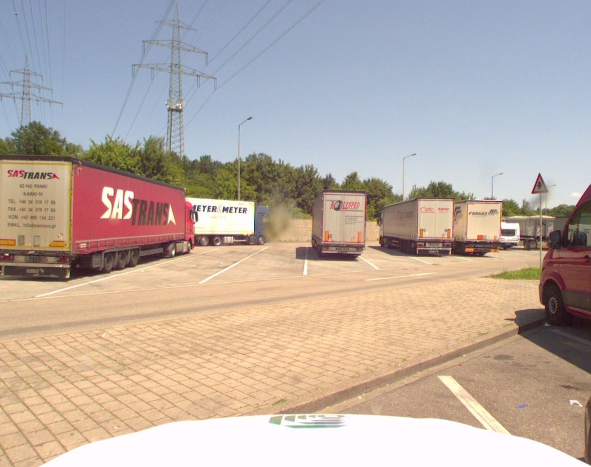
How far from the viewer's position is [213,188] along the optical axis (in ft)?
174

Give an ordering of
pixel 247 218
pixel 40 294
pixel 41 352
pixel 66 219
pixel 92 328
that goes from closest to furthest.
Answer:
1. pixel 41 352
2. pixel 92 328
3. pixel 40 294
4. pixel 66 219
5. pixel 247 218

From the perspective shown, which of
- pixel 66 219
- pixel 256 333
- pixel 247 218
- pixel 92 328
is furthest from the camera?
pixel 247 218

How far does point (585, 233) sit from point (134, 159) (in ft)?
138

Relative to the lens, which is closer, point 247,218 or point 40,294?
point 40,294

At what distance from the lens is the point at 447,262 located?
26824mm

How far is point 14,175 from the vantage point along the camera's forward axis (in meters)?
15.2

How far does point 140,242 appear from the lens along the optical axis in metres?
21.2

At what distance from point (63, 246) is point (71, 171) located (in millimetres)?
2396

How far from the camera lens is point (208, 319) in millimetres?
7746

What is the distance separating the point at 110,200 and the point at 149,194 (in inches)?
170

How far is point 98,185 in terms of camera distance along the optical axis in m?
16.9

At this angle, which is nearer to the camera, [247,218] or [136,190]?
[136,190]

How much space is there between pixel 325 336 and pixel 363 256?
24614 mm

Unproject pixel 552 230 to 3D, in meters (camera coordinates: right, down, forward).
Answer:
(4.26, -0.04, 7.70)

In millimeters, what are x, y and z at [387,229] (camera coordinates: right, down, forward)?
(8558, -323, 43341)

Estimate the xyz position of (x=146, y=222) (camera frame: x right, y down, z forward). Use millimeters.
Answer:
(-6957, -519, 22031)

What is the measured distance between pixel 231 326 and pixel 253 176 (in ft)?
161

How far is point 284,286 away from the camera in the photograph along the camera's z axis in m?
14.4

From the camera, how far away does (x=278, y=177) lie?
57774mm

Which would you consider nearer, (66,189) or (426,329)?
(426,329)

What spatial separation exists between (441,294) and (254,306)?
4590 mm

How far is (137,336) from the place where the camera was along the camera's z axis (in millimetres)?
6488
